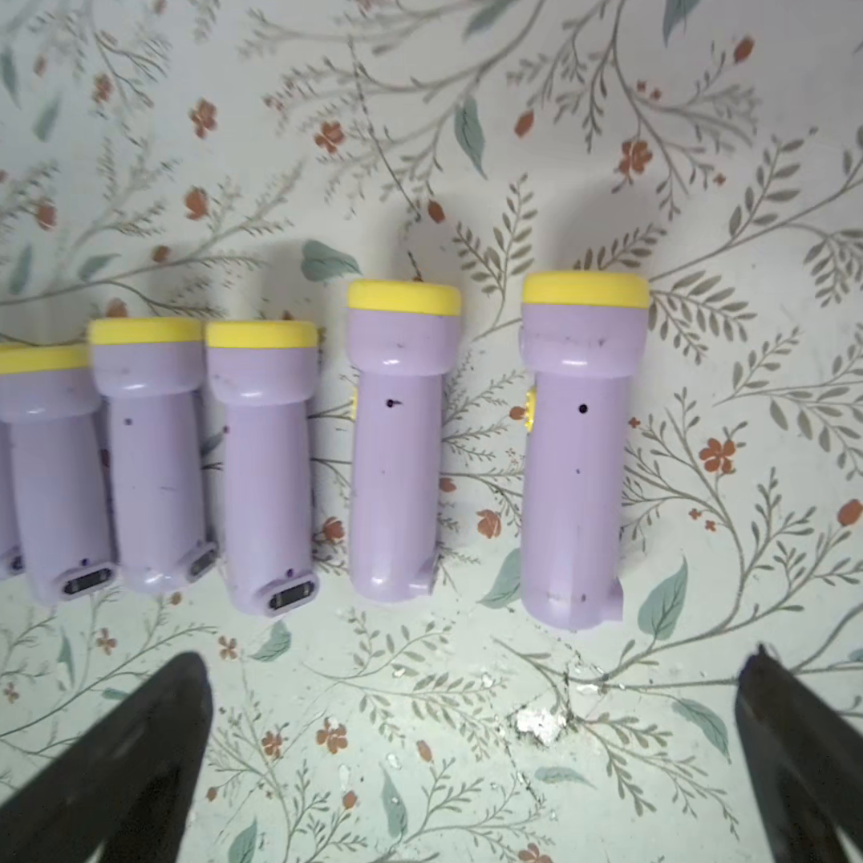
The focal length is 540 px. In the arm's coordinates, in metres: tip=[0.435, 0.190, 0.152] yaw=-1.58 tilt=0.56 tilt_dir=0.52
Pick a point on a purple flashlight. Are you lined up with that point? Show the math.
Purple flashlight: pixel (585, 307)
Going straight down, the gripper lands at: (564, 539)
Offset right in the picture ~ 0.008 m
Offset up in the picture ~ 0.076 m
Picture right, in the arm's axes = (cos(yaw), sin(yaw)) = (cos(-1.58), sin(-1.58)) = (-0.009, -1.000)
Picture up, in the arm's axes = (-sin(yaw), cos(yaw)) = (1.000, -0.009)
Move = offset right * picture right + offset up * picture up = 0.008 * (-0.009, -1.000) + 0.076 * (1.000, -0.009) = (0.076, -0.009) m
New position = tip + move = (0.435, 0.190) + (0.076, -0.009) = (0.511, 0.181) m
Distance to move = sqrt(0.076**2 + (-0.009)**2) = 0.077 m
Lined up (within 0.02 m)? 0.077 >= 0.02, so no
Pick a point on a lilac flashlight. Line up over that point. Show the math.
Lilac flashlight: pixel (259, 354)
Going straight down, the gripper lands at: (564, 539)
Offset right in the picture ~ -0.124 m
Offset up in the picture ~ 0.063 m
Picture right, in the arm's axes = (cos(yaw), sin(yaw)) = (cos(-1.58), sin(-1.58)) = (-0.009, -1.000)
Picture up, in the arm's axes = (-sin(yaw), cos(yaw)) = (1.000, -0.009)
Move = offset right * picture right + offset up * picture up = -0.124 * (-0.009, -1.000) + 0.063 * (1.000, -0.009) = (0.064, 0.123) m
New position = tip + move = (0.435, 0.190) + (0.064, 0.123) = (0.499, 0.313) m
Distance to move = sqrt(0.064**2 + 0.123**2) = 0.139 m
Lined up already (within 0.02 m)? 0.139 >= 0.02, so no
